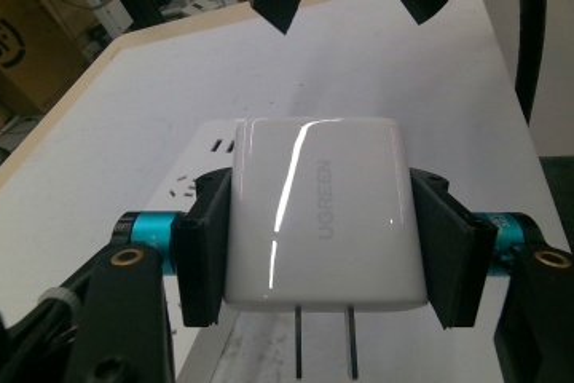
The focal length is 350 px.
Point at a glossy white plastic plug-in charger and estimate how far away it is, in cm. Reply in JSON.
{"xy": [326, 251], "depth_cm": 8.7}
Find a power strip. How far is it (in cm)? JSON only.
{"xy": [198, 343], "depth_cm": 17.3}
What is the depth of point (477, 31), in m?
0.305
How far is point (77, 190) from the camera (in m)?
0.334
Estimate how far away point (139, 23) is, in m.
1.327
